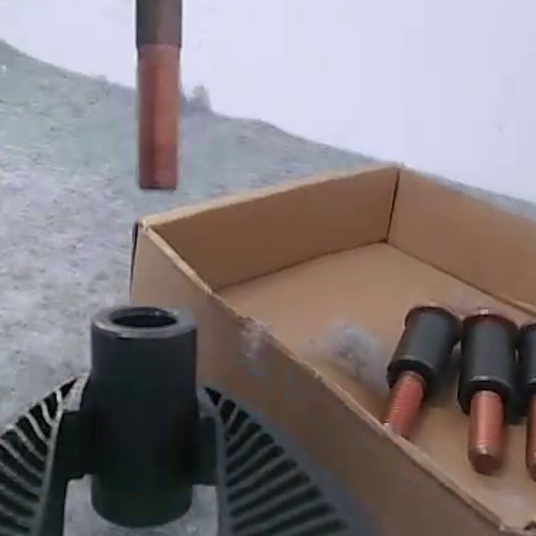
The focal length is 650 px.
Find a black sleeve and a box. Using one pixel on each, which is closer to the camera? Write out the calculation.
Black sleeve: pixel (140, 413), depth ≈ 10.9 cm
Box: pixel (343, 446), depth ≈ 16.3 cm
Compare the depths: 10.9 < 16.3
Answer: black sleeve
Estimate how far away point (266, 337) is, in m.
0.18
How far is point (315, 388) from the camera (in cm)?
16.5
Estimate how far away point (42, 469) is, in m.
0.10
